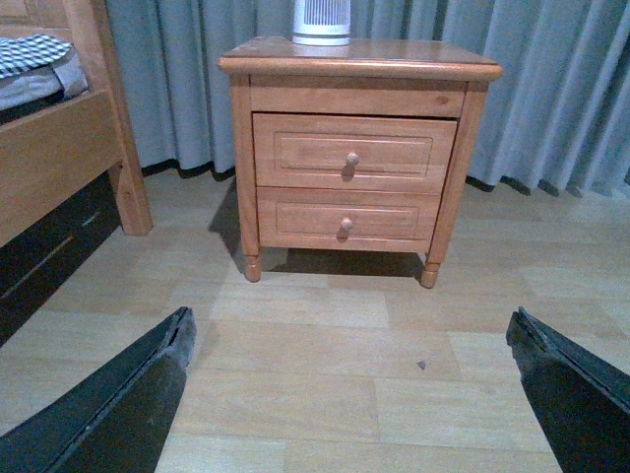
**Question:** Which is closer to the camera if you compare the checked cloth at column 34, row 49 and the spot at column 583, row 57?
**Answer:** checked cloth at column 34, row 49

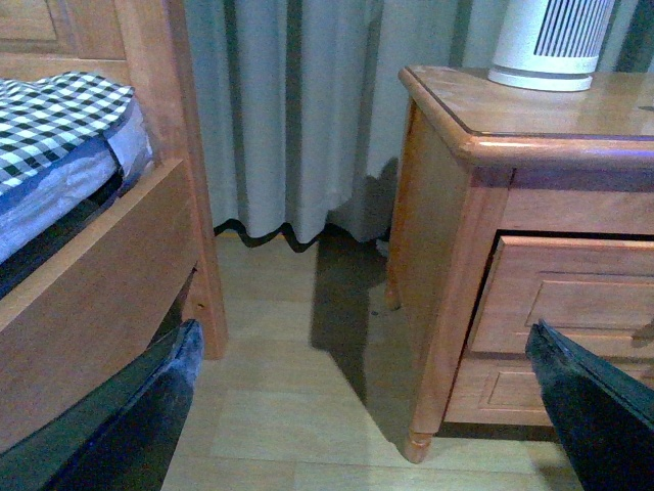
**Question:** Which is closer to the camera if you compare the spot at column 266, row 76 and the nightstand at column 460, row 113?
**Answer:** nightstand at column 460, row 113

